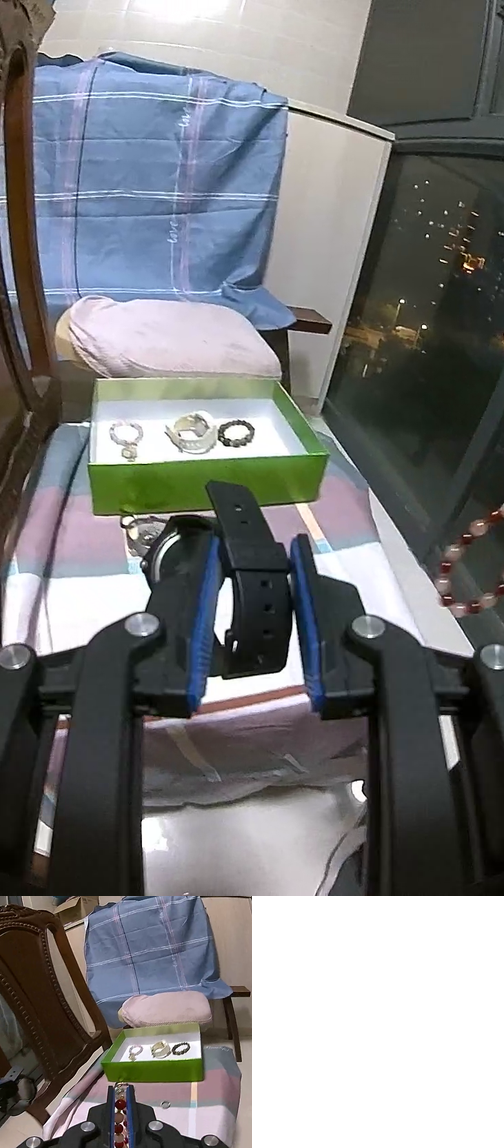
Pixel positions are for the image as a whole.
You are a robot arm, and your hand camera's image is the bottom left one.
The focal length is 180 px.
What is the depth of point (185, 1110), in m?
0.364
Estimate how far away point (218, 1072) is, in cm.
42.2
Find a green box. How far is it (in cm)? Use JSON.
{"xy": [153, 1074], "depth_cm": 45.7}
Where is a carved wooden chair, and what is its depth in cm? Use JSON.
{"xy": [13, 988], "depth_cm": 35.9}
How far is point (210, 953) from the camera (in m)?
0.956
